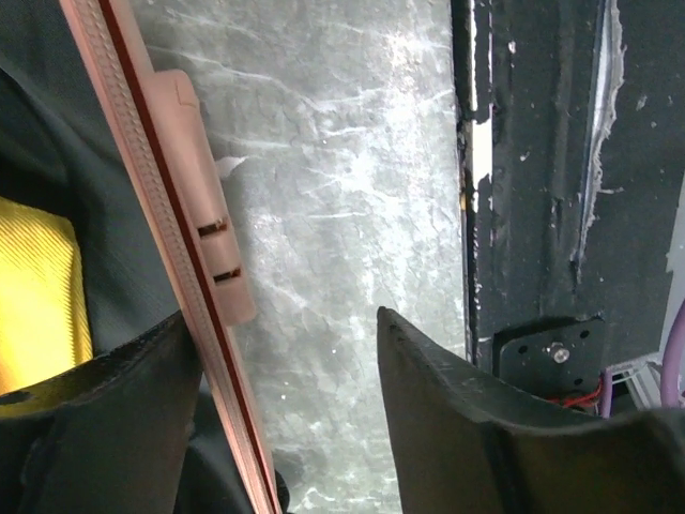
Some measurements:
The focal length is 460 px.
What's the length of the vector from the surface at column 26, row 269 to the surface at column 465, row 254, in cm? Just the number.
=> 21.0
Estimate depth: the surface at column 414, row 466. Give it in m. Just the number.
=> 0.094
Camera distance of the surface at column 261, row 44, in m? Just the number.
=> 0.193
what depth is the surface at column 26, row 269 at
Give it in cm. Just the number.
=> 15.5
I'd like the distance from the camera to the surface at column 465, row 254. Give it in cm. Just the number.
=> 26.3
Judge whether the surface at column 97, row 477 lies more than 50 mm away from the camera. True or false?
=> True
